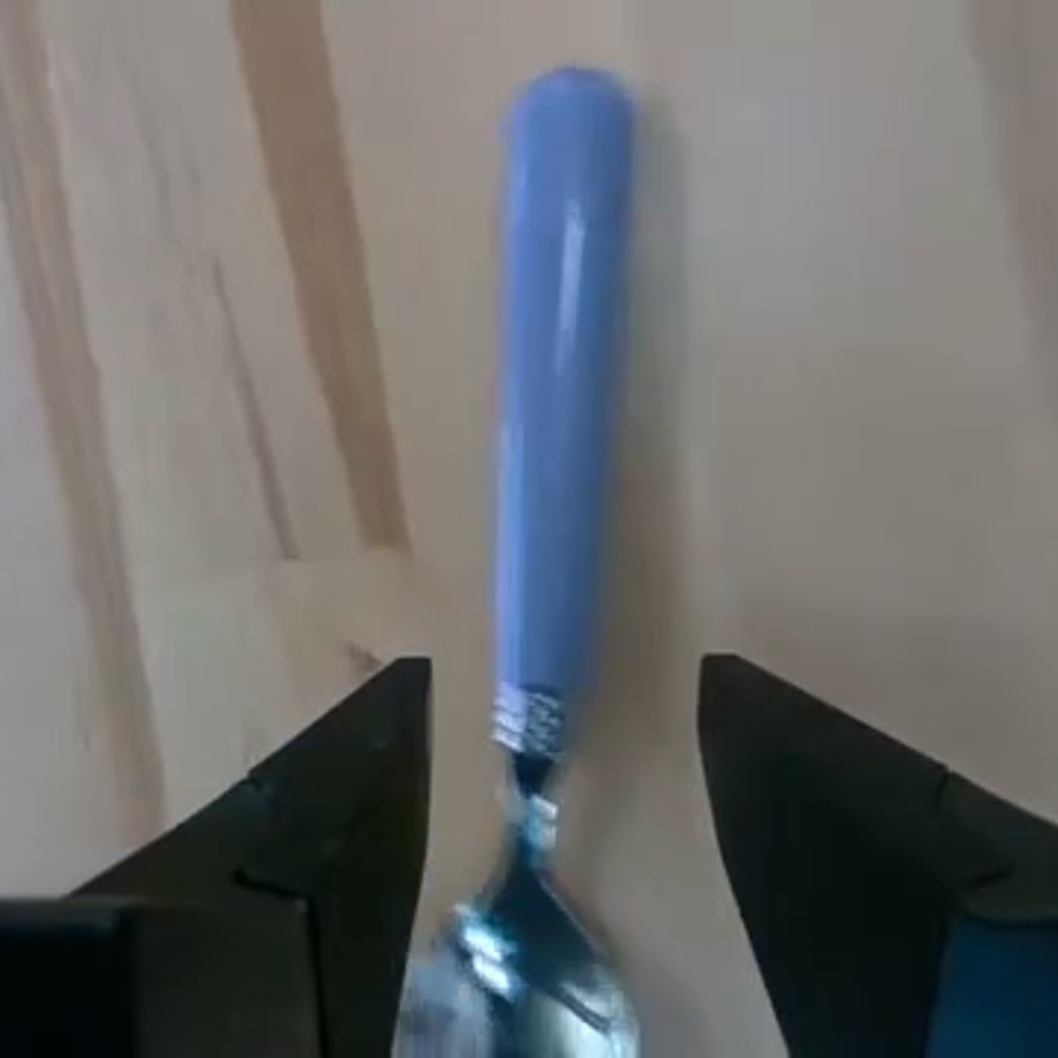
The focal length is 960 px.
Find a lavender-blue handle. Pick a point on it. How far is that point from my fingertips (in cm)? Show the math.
Where the fingertips would meet: at (576, 703), depth ~ 11.0 cm
Lavender-blue handle: at (571, 119), depth ~ 12.5 cm
Ahead = object depth - fingertip depth = 12.5 - 11.0 = 1.5 cm
Right of the fingertips ~ 0.1 cm
Down from the fingertips ~ -7.4 cm
Straight-line distance = sqrt(ahead**2 + right**2 + down**2) = sqrt(1.5**2 + 0.1**2 + (-7.4)**2) = 7.6 cm
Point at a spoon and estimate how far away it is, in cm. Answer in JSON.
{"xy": [512, 985], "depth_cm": 13.3}
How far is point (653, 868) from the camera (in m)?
0.133
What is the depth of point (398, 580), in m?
0.137
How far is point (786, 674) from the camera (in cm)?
13.0
